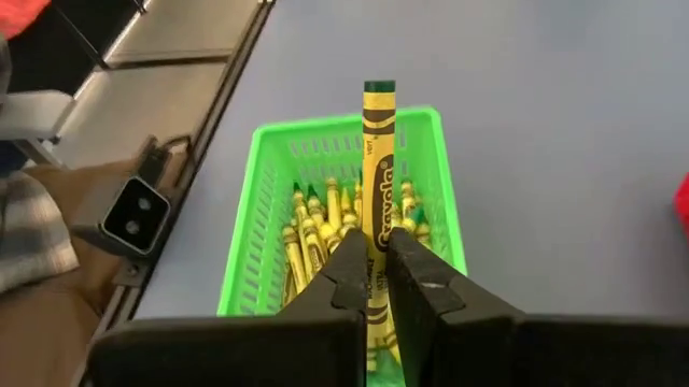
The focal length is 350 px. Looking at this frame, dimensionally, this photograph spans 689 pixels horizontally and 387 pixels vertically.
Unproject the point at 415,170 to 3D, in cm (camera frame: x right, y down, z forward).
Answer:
(4.5, -1.5, 22.4)

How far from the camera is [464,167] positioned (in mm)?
245

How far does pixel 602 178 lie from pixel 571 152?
0.026 metres

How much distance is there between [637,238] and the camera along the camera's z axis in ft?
0.649

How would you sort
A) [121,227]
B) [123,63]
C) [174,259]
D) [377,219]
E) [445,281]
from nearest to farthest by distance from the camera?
1. [445,281]
2. [377,219]
3. [121,227]
4. [174,259]
5. [123,63]

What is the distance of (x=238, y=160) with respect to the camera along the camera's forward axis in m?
0.288

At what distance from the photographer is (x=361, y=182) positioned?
236 millimetres

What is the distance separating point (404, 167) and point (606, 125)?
0.484ft

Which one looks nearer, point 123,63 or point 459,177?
point 459,177

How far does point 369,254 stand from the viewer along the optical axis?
0.100 meters

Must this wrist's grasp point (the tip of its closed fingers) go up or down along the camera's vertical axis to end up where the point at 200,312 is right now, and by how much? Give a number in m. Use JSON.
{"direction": "down", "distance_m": 0.057}

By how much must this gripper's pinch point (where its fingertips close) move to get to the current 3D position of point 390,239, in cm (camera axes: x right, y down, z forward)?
(0.2, -0.6, -1.2)

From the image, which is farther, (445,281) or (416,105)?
(416,105)

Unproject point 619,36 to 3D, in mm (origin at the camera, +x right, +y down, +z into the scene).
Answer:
(225, -130, 284)

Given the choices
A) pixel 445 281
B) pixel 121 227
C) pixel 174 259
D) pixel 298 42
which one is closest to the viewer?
pixel 445 281

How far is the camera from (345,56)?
13.26 inches

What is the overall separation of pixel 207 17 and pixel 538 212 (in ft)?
6.172

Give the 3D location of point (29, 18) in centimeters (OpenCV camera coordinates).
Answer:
(-126.0, -70.1, 139.2)

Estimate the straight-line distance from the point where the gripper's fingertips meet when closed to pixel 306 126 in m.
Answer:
0.123

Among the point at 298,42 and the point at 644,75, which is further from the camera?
the point at 298,42

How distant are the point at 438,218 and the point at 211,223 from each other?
0.547 feet

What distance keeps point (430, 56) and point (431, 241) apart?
0.194 metres

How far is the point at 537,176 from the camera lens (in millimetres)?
230

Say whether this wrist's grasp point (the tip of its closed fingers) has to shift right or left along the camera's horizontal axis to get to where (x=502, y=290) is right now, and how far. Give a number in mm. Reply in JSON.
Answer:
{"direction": "right", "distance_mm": 78}

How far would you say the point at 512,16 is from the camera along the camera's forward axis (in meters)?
0.323

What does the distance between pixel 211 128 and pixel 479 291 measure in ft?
0.964

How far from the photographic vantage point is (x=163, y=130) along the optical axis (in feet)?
4.239
